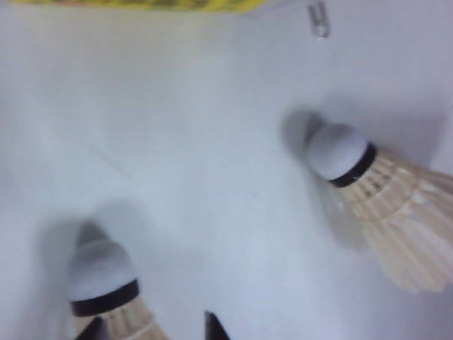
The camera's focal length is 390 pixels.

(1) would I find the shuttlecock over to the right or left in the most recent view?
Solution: Right
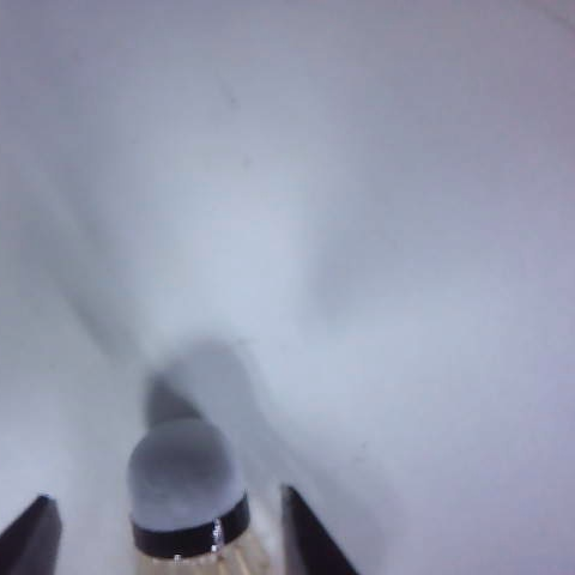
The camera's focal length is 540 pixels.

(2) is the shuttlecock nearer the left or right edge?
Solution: Left
